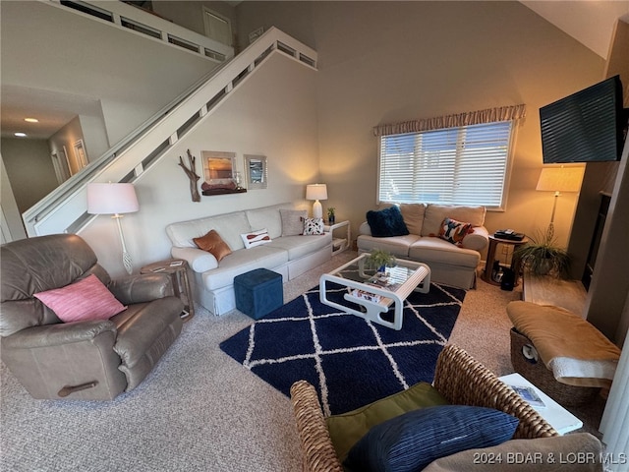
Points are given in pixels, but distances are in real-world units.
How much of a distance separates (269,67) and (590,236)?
170 inches

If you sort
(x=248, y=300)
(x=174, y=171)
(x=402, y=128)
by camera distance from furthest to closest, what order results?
(x=402, y=128)
(x=174, y=171)
(x=248, y=300)

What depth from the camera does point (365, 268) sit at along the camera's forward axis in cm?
273

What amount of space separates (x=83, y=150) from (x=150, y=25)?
7.20 ft

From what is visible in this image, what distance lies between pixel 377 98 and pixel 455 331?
3501mm

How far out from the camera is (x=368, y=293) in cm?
238

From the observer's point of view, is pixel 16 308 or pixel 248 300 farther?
pixel 248 300

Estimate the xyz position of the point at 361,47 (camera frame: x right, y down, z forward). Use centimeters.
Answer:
(73, -295, 386)

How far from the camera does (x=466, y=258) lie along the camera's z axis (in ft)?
9.14

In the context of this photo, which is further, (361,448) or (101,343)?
(101,343)

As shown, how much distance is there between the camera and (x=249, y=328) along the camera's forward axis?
227 centimetres

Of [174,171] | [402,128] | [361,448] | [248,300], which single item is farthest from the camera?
[402,128]

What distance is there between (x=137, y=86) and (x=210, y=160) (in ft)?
5.16

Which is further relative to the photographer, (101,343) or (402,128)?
(402,128)

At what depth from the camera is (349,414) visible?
1.01m

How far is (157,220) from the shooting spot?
2.89 m

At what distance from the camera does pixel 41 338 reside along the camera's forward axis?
1.37 metres

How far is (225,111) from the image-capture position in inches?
129

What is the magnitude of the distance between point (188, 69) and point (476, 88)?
423 centimetres

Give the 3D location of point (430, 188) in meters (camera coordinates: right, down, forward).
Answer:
(1.79, -0.73, 3.78)

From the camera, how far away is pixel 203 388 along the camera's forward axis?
1648mm

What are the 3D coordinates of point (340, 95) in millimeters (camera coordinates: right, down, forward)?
(452, -2429, 4273)

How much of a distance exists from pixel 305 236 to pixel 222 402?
2.43 meters
